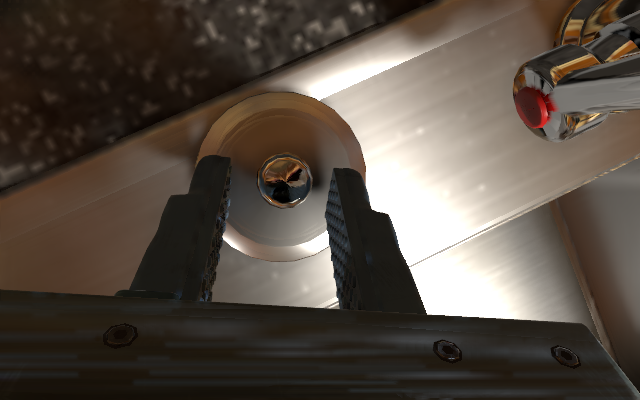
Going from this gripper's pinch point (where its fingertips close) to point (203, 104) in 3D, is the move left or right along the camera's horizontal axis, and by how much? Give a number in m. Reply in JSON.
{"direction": "left", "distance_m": 0.032}

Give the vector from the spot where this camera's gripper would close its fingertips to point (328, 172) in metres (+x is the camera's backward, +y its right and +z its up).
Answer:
(-0.016, 0.018, 0.006)

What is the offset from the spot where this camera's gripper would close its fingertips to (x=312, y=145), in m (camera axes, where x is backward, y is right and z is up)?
(-0.014, 0.011, 0.016)

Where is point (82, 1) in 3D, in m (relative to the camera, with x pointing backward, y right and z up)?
(-0.172, -0.090, 0.075)

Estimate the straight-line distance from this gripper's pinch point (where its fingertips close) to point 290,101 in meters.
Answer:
0.04

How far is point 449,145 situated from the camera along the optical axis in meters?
0.19

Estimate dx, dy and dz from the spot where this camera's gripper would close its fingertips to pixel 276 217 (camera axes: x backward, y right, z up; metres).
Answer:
(-0.015, -0.003, -0.012)

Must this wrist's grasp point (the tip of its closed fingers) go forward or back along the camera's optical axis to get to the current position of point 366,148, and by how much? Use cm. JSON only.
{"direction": "forward", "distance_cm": 2.5}

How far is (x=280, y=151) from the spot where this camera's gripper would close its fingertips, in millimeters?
18

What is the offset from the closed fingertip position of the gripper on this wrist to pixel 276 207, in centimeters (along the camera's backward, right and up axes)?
(-1.4, -0.3, -0.8)

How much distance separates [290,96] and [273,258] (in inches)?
2.52

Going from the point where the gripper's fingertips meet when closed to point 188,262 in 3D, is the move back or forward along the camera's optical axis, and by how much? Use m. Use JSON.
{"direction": "back", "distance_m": 0.060}

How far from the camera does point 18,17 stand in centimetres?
17.0

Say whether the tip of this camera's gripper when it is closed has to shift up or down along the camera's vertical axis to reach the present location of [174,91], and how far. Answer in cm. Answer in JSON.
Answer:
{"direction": "up", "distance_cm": 3.8}

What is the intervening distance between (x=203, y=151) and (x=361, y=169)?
2.45 inches

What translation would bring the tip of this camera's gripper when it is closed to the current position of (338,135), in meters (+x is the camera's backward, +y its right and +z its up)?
(-0.016, 0.022, 0.021)

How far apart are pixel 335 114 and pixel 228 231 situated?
0.204ft

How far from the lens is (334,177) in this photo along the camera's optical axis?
0.16 metres

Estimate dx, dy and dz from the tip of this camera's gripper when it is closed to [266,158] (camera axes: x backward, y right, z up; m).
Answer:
(-0.012, -0.006, 0.011)

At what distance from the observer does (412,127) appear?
19.0cm
